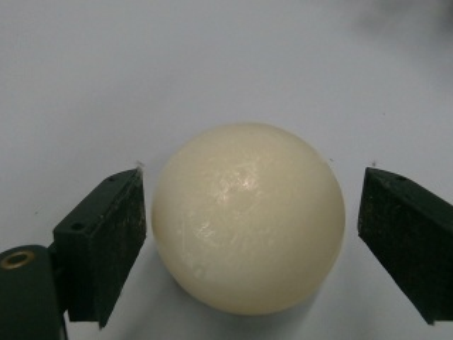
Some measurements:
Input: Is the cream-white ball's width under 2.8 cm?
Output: no
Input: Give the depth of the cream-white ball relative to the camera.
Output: 9.6 cm
